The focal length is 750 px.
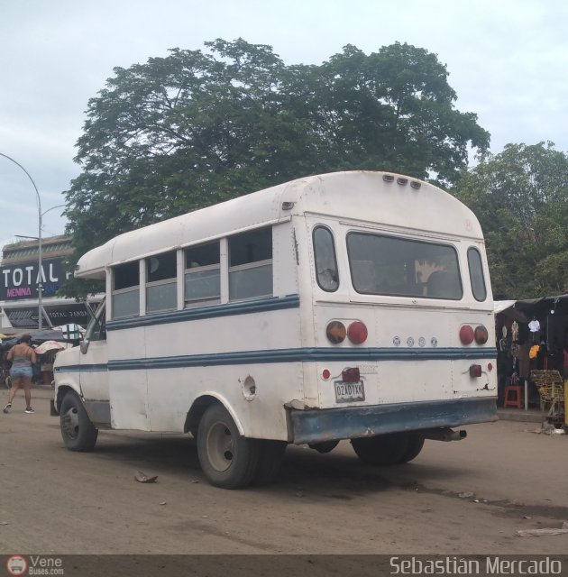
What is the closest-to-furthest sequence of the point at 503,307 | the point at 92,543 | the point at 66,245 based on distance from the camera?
1. the point at 92,543
2. the point at 503,307
3. the point at 66,245

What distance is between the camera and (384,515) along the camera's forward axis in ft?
21.5

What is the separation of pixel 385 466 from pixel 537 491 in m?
1.91

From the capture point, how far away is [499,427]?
13.4 metres

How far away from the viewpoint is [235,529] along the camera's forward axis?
6020 mm

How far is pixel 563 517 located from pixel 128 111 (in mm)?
18741

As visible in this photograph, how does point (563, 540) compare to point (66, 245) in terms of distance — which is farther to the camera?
point (66, 245)

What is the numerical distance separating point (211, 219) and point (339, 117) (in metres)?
15.3

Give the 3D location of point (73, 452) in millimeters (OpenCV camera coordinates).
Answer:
(-2937, 2283, 10500)

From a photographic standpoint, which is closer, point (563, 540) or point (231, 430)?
point (563, 540)

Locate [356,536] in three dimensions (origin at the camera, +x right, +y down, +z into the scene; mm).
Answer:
(559, 1912, 5793)

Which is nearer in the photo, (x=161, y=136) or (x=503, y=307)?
(x=503, y=307)

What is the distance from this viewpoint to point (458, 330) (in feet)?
26.1

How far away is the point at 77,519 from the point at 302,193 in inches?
137

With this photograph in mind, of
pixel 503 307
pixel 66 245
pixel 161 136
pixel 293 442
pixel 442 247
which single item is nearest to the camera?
pixel 293 442

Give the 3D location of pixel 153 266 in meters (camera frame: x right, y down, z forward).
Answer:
(-1.52, -0.26, 8.76)

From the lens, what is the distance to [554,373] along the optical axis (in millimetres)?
13469

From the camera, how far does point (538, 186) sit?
2555cm

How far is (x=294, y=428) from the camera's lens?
6676 millimetres

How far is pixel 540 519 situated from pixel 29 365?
41.7 feet

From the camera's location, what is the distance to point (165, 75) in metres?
22.5

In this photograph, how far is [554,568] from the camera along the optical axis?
500cm

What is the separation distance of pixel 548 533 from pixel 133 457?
5925mm
